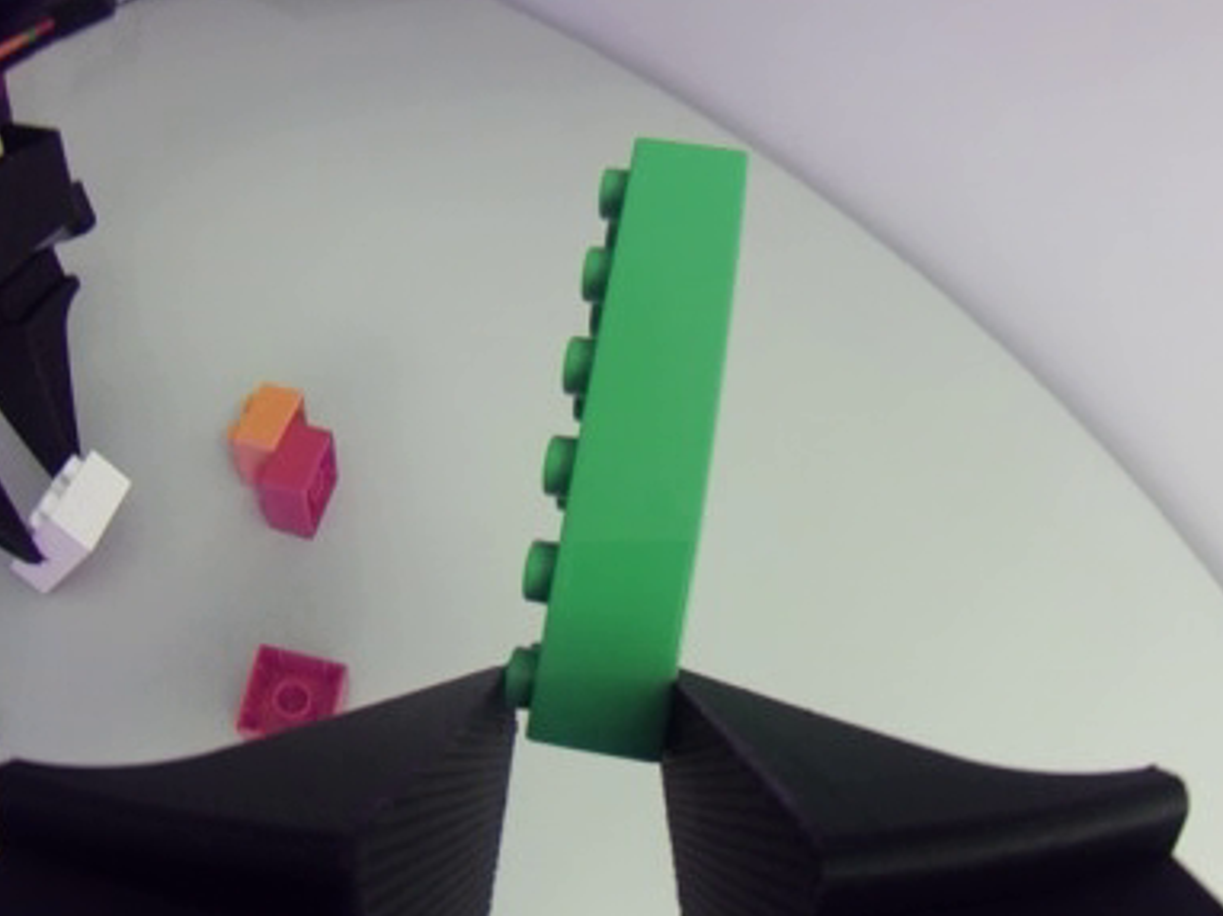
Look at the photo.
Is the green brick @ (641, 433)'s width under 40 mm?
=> yes
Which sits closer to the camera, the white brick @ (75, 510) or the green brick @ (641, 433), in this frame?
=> green brick
